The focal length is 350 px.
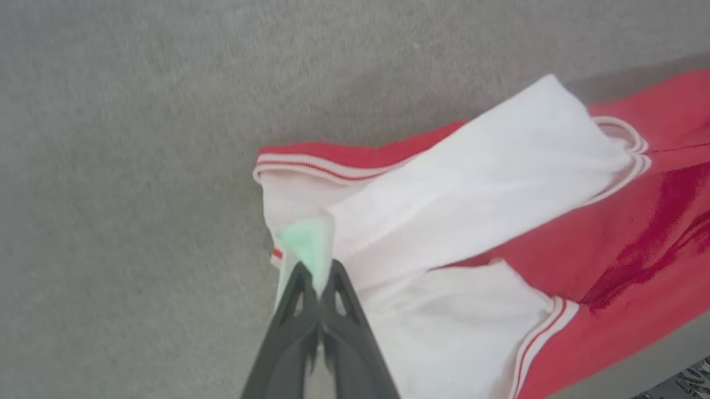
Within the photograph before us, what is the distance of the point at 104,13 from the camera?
186 millimetres

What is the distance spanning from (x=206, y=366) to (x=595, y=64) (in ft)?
0.950

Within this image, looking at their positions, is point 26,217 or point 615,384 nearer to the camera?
point 26,217

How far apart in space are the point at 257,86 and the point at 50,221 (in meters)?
0.136

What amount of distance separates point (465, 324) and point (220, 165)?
0.164m

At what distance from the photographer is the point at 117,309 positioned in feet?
0.590

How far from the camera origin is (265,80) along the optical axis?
0.645ft

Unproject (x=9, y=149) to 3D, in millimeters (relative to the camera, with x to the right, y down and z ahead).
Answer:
(-190, -28, 174)

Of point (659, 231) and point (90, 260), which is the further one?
point (659, 231)

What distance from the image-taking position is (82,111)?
18.1cm

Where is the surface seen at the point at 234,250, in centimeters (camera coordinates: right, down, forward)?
(-6.7, 2.8, 19.0)

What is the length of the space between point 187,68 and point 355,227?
0.130 meters

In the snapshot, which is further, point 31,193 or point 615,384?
point 615,384

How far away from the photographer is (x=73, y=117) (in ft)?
0.591

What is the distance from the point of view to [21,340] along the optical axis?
17.1cm

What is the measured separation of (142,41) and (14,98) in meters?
0.078

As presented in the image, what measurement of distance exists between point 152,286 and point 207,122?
95 millimetres

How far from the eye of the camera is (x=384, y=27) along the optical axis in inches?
8.13

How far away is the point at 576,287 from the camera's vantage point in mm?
234

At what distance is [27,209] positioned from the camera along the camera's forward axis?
174 millimetres

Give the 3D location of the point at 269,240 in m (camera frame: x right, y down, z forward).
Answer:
(-0.048, 0.023, 0.193)
